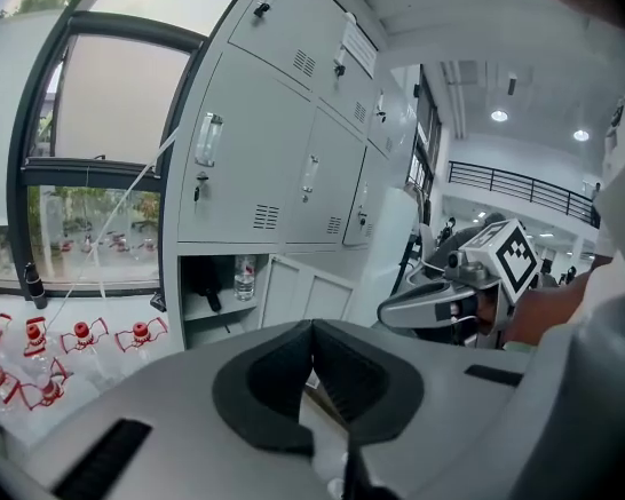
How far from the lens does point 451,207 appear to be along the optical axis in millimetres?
4627

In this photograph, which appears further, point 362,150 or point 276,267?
point 362,150

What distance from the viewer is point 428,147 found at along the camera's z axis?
12.325 ft

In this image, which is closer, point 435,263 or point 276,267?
point 276,267

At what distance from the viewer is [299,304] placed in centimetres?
50.4

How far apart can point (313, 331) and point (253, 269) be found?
51.0 cm

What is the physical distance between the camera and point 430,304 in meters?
0.157

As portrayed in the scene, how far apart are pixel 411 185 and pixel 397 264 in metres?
1.612

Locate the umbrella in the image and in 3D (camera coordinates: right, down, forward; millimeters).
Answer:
(210,282), at (-363, 118, 556)

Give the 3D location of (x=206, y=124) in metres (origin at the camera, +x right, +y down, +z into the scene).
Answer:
(-0.216, -0.256, 0.266)

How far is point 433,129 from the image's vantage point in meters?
3.800

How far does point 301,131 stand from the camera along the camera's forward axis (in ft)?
1.387

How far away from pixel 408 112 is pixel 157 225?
71.06 inches

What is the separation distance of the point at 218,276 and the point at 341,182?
61.6cm

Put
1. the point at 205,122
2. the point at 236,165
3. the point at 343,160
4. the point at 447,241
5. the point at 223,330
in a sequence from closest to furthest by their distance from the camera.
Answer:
the point at 205,122, the point at 236,165, the point at 343,160, the point at 223,330, the point at 447,241

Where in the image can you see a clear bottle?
[244,277]

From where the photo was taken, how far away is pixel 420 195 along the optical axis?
2160mm

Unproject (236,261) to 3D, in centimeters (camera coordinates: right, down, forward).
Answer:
(-25.5, 4.0, 54.9)

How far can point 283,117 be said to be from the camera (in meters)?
0.371
